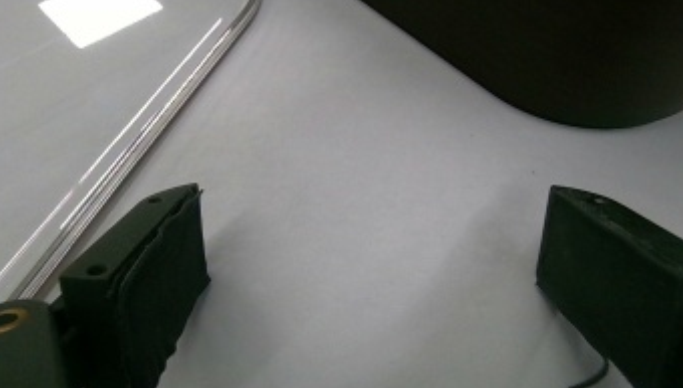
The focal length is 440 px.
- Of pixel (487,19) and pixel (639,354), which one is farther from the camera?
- Of pixel (639,354) and pixel (487,19), the one sitting further away is pixel (487,19).
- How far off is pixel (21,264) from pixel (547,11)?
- A straight line from pixel (547,11) to pixel (21,264) would be 13.8 cm long.
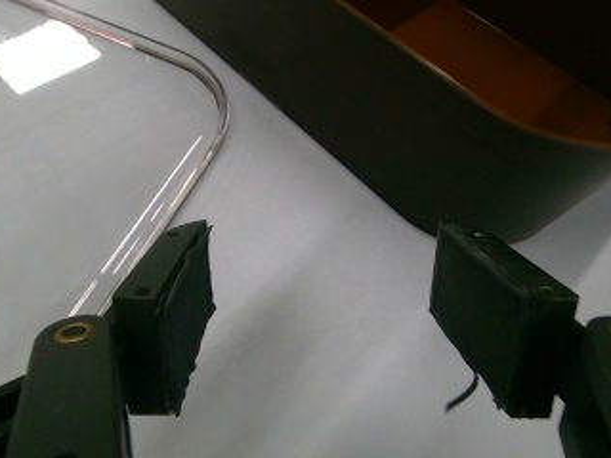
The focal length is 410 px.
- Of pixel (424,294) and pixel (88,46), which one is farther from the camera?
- Of pixel (88,46) and pixel (424,294), the one sitting further away is pixel (88,46).
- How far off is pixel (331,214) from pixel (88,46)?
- A straight line from pixel (88,46) to pixel (331,214) would be 14.2 cm long.
